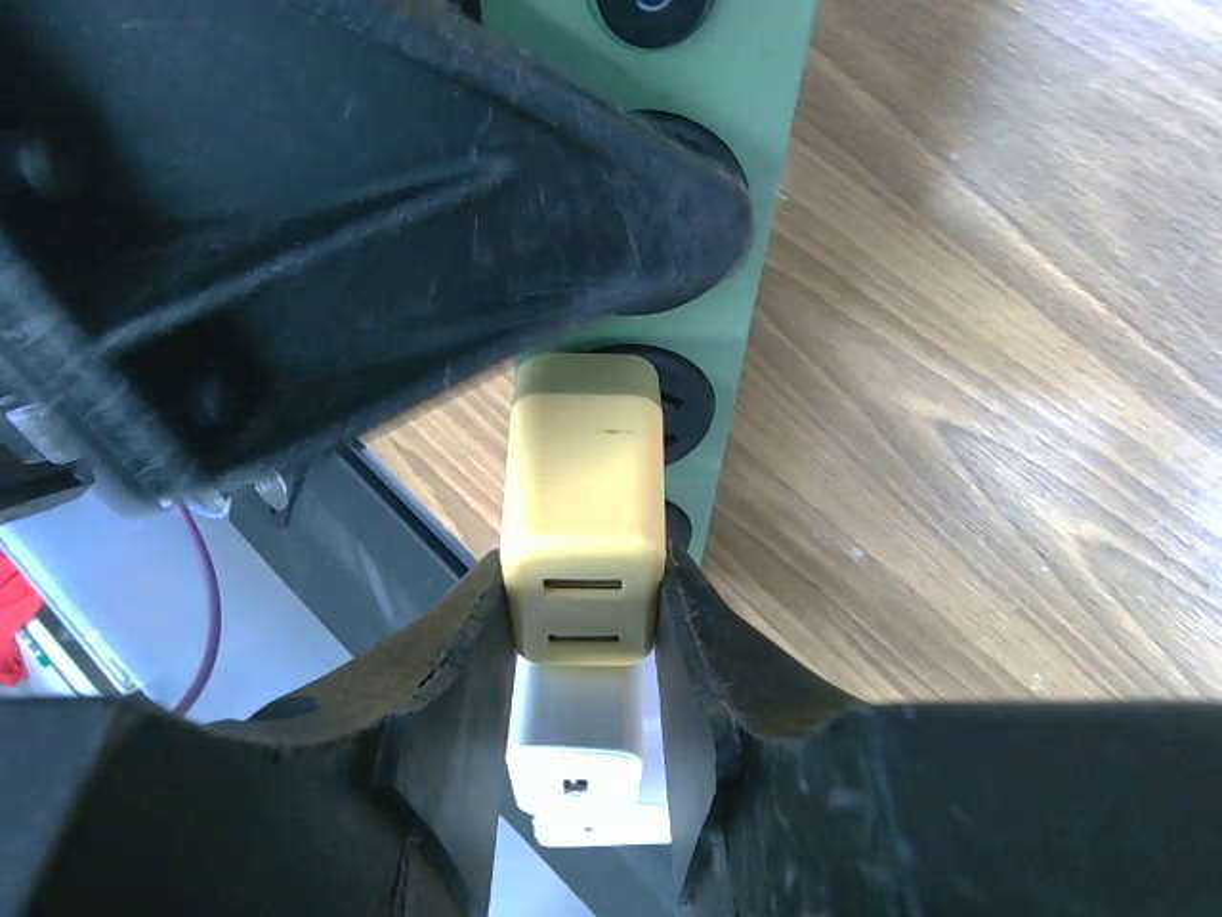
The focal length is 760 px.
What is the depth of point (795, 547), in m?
0.229
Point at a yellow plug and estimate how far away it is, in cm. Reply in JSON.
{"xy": [583, 526], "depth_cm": 12.0}
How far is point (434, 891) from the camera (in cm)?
7.6
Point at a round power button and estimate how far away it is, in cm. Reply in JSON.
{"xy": [634, 29], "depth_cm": 9.9}
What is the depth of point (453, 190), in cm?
8.1
